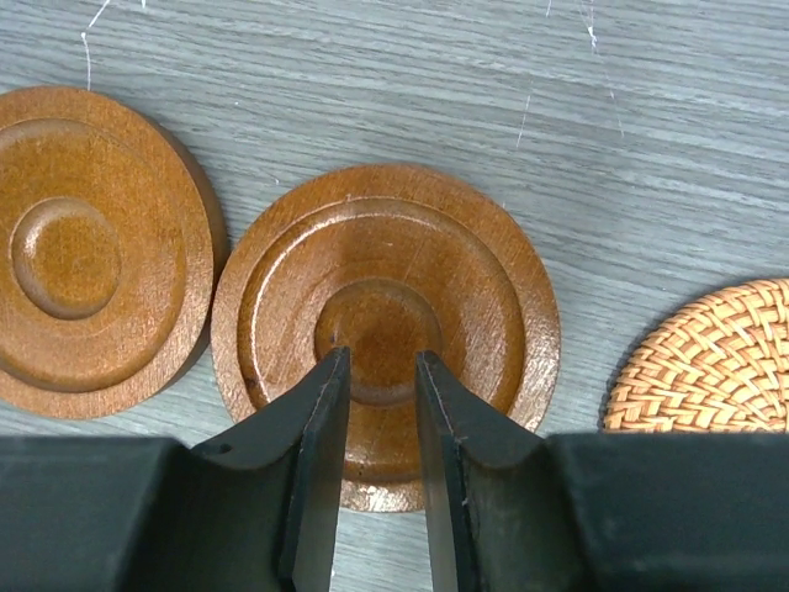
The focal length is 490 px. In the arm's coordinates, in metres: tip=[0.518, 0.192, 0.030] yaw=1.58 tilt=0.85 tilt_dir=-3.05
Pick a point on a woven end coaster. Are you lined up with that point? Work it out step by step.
Woven end coaster: pixel (710, 373)
Spot straight below the gripper: (382, 357)
Offset right in the picture: about 0.099 m
Offset up in the picture: about -0.004 m
Picture right, in the arm's axes = (cos(yaw), sin(yaw)) = (cos(1.58), sin(1.58)) = (-0.009, 1.000)
Picture up, in the arm's axes = (-sin(yaw), cos(yaw)) = (-1.000, -0.009)
Move = offset right * picture right + offset up * picture up = 0.099 * (-0.009, 1.000) + (-0.004) * (-1.000, -0.009) = (0.003, 0.099) m
Goal = tip + move = (0.518, 0.192) + (0.003, 0.099) = (0.521, 0.291) m
Length of the move = sqrt(0.003^2 + 0.099^2) = 0.099 m
Lined up (within 0.02 m)? 0.099 >= 0.02, so no
